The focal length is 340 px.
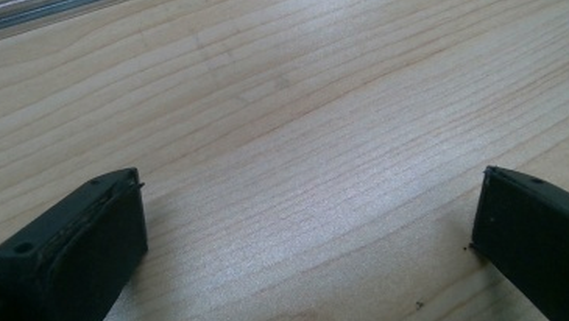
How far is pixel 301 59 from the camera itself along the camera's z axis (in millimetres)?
127

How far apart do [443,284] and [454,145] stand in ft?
0.146

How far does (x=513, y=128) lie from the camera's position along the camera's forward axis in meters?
0.115

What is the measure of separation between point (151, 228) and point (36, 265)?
46 millimetres

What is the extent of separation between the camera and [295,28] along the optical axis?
13.4cm

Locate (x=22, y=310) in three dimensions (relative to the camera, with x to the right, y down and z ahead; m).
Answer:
(-0.042, 0.024, 0.053)

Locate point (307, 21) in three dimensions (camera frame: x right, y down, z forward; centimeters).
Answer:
(0.9, -5.6, 13.6)

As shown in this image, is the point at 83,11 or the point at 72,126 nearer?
the point at 72,126

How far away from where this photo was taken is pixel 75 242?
59 millimetres

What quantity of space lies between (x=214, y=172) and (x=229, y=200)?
0.011 metres

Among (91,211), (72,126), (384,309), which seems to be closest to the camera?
(91,211)

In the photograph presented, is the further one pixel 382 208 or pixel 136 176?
pixel 382 208

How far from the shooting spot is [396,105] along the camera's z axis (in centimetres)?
11.9

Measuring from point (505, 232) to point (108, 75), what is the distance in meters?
0.133

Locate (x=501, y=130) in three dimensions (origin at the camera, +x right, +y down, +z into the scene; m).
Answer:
(0.072, -0.010, 0.115)

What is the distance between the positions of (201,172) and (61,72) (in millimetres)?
69

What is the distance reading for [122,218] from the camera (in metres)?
0.074

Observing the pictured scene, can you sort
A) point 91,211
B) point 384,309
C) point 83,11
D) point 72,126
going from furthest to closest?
point 83,11, point 72,126, point 384,309, point 91,211

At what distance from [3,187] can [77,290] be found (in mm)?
67

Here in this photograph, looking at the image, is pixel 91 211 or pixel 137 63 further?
pixel 137 63

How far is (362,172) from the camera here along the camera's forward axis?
107 millimetres

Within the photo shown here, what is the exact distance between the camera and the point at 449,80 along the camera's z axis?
124mm

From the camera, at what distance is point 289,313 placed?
0.292 feet
